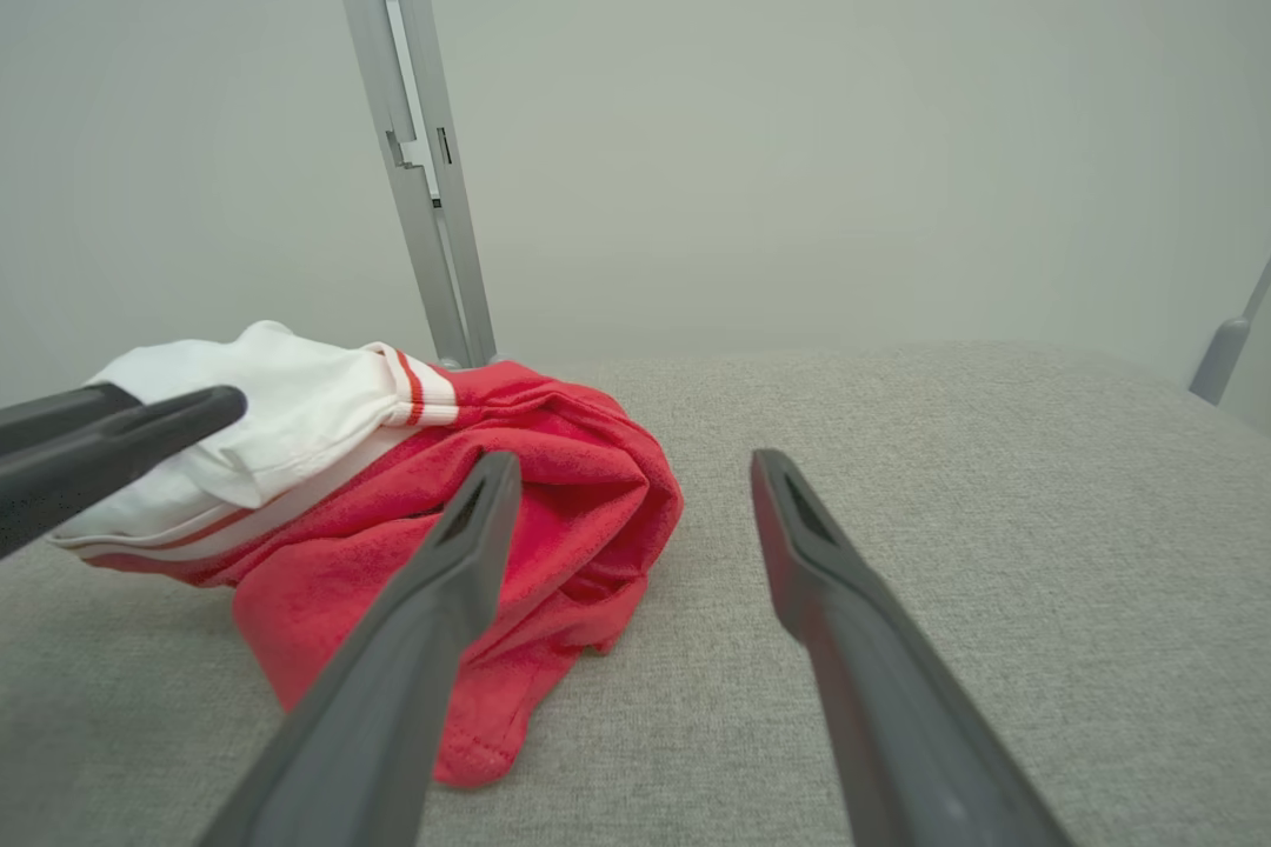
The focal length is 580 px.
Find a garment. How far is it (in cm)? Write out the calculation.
Pixel: (307, 551)
Endpoints: (269, 680), (498, 363)
Size in the image = √((498 - 269)² + (680 - 363)²) = 391 px
True size ≈ 12.6 cm
Depth = focal length × true size / size in the image = 580 × 12.6 / 391 = 18.7 cm
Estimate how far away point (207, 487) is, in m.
0.184
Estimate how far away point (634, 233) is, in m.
0.662
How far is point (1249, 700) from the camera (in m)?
0.175
